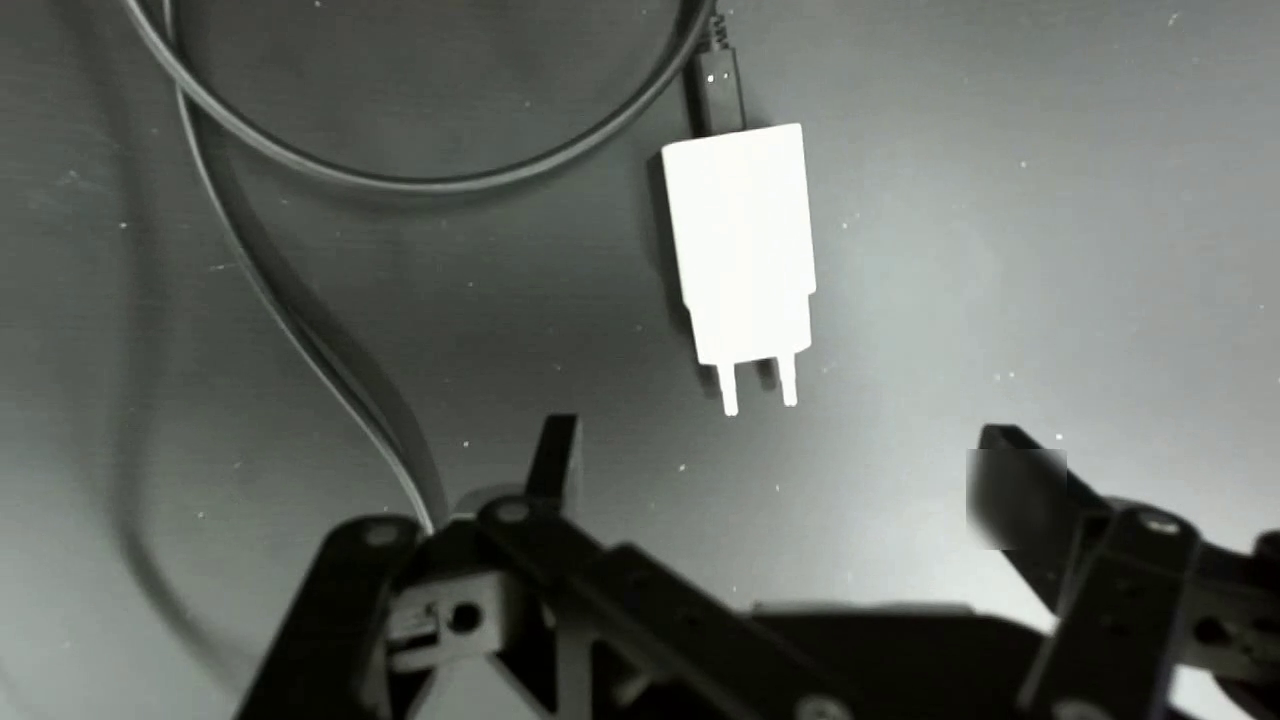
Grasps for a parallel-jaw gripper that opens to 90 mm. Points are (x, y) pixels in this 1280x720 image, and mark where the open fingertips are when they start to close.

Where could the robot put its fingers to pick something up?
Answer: [[644, 292], [841, 260]]

